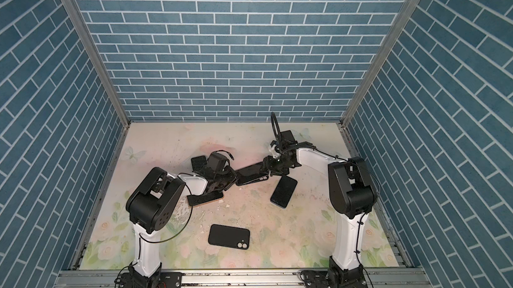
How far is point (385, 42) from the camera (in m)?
0.921
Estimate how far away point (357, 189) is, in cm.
56.6
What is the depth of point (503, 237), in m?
0.556
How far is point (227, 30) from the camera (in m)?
0.894
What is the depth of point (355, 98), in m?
1.144
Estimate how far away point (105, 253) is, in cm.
82.3
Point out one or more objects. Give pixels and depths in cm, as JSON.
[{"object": "black phone case", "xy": [220, 235], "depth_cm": 85.4}, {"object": "aluminium front rail", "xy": [63, 285], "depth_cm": 75.7}, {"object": "blue-edged black phone", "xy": [280, 197], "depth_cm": 96.7}]
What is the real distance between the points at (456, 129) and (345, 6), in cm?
54.1
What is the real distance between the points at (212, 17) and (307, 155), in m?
0.610
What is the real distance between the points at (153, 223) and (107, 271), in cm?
47.2
